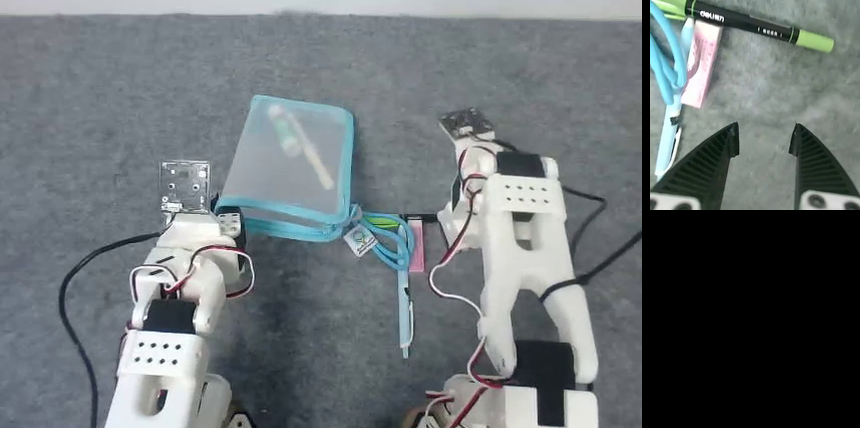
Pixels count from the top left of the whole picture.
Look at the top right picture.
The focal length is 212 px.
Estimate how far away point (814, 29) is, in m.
0.161
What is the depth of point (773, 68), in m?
0.173
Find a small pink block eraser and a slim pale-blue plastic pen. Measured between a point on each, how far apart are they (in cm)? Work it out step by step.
Small pink block eraser: pixel (701, 61), depth ≈ 16.2 cm
Slim pale-blue plastic pen: pixel (669, 134), depth ≈ 19.1 cm
Gap in the image plane ≈ 7.0 cm
Depth gap = 19.1 - 16.2 = 2.9 cm
Total distance = √(gap in the image plane² + depth gap²) = √(7.0² + 2.9²) = 7.6 cm
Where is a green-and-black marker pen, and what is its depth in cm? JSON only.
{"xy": [744, 22], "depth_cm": 15.4}
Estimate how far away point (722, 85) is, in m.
0.178
